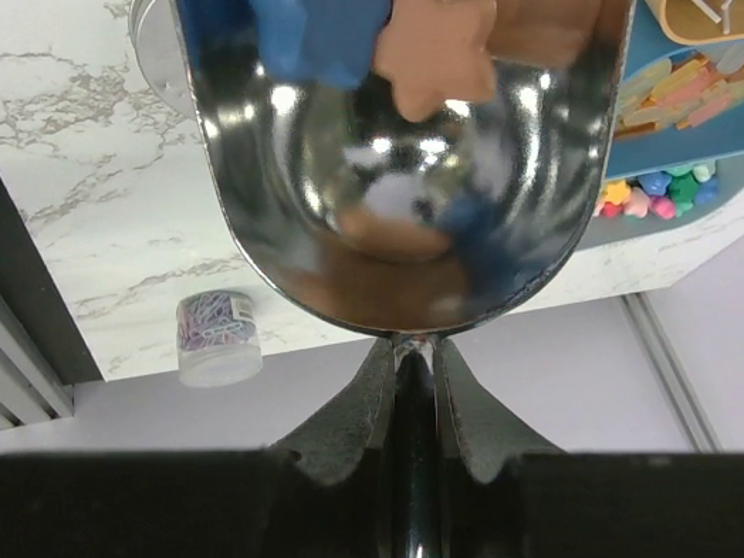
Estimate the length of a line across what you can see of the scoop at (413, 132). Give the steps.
Physical size ≈ 8.7 cm
Edge pixels: (202, 132), (611, 132)
Apparent size = 611 - 202 = 409 px
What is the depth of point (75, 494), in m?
0.032
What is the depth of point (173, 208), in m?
0.311
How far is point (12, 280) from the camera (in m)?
0.346
